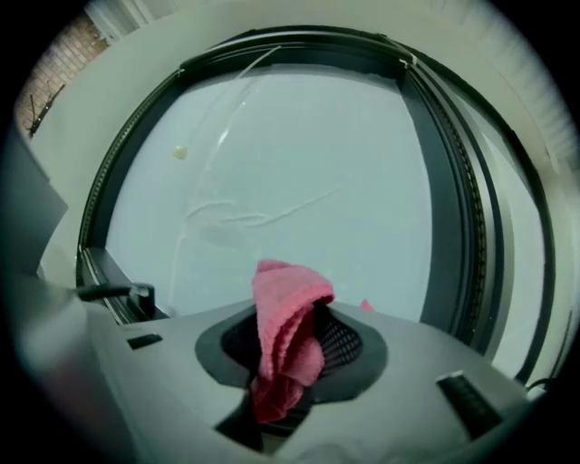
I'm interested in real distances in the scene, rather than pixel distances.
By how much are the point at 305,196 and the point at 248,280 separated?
0.438 feet

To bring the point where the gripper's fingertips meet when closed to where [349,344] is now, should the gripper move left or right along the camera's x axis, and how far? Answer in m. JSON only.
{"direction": "right", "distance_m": 0.038}

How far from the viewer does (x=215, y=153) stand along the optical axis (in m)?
0.21

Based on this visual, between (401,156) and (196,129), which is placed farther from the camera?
(196,129)

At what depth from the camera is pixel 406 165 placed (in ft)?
0.56

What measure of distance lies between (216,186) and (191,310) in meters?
0.20

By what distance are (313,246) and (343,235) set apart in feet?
0.13

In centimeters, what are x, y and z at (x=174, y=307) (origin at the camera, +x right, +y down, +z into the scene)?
(-19.4, 13.0, 16.8)

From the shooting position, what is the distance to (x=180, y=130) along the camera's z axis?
0.25 meters

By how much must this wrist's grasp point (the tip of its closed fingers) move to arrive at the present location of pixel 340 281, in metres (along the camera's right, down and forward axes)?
(0.066, 0.009, 0.047)

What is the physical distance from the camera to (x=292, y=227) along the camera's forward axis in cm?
17.3

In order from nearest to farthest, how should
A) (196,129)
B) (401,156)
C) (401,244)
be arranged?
1. (401,244)
2. (401,156)
3. (196,129)

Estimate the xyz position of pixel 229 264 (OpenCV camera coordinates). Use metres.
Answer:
(-0.083, 0.046, 0.173)

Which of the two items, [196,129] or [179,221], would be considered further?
[196,129]

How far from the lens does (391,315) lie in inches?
5.27

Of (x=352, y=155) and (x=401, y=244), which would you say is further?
(x=352, y=155)

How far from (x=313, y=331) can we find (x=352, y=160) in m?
0.22

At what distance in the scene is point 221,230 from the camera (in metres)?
0.18

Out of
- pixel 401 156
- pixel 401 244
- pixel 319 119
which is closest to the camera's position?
pixel 401 244

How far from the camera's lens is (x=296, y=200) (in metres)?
0.18

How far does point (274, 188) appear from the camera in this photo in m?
0.19

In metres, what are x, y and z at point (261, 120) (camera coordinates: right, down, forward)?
(-0.058, -0.213, 0.221)

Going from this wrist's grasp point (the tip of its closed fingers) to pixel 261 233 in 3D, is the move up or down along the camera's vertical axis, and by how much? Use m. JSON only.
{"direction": "up", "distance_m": 0.048}

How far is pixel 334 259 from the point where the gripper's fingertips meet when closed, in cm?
8.1

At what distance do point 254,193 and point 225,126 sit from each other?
189 mm

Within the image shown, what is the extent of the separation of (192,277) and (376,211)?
27.9cm

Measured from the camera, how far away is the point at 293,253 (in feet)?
0.55
